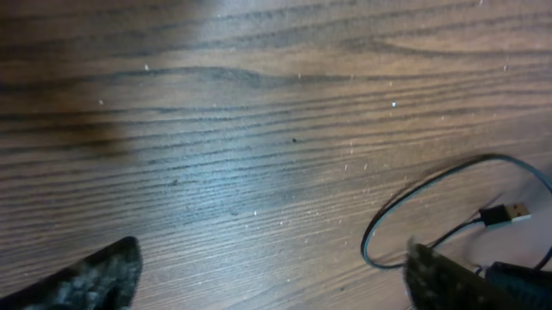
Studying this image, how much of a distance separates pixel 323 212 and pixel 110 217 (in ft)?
0.359

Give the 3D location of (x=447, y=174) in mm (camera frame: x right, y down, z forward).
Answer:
(110, 12, 180)

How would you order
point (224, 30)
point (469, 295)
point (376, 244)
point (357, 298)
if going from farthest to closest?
point (357, 298)
point (376, 244)
point (224, 30)
point (469, 295)

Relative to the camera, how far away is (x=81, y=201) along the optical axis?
0.374 ft

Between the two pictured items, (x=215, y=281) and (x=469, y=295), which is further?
(x=215, y=281)

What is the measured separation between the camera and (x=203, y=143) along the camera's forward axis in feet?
0.379

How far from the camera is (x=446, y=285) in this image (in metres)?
0.075

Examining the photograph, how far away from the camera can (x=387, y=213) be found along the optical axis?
7.28 inches

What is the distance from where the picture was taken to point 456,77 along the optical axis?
0.136m

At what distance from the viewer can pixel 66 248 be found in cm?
12.5

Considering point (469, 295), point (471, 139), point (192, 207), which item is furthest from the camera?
point (471, 139)

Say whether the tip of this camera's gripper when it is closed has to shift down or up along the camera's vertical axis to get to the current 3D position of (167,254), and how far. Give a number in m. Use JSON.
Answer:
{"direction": "down", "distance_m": 0.018}

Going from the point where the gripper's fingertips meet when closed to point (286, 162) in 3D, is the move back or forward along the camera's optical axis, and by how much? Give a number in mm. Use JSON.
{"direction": "forward", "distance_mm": 40}

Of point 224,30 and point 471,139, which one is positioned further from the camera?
point 471,139

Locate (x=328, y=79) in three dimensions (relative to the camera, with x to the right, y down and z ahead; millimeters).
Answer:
(21, -31, 116)

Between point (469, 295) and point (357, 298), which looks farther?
point (357, 298)

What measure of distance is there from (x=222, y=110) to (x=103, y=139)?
0.146ft

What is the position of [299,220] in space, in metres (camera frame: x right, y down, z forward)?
(0.013, 0.038, 0.164)

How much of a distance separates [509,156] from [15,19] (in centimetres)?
26.4

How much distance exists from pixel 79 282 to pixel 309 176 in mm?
103

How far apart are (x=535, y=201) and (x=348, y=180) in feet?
0.710

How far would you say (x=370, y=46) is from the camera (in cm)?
11.3

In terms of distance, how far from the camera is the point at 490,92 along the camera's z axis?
0.150 meters

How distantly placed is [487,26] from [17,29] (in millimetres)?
176

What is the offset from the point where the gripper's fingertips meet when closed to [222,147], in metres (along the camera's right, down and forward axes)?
(-0.022, -0.037, 0.024)

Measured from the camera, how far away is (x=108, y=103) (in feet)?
0.314

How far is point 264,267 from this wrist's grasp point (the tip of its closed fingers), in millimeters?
94
